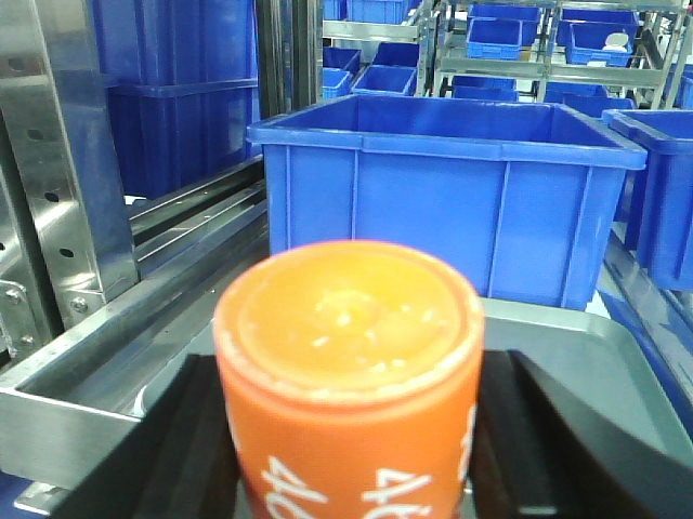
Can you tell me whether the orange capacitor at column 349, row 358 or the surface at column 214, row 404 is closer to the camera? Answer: orange capacitor at column 349, row 358
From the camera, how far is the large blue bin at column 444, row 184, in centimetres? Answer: 49.4
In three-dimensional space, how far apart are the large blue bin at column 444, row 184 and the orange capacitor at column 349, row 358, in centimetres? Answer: 42.7
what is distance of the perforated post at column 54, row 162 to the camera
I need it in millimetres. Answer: 410
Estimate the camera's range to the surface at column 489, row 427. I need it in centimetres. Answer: 10.2
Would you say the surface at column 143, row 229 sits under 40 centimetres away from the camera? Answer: No.
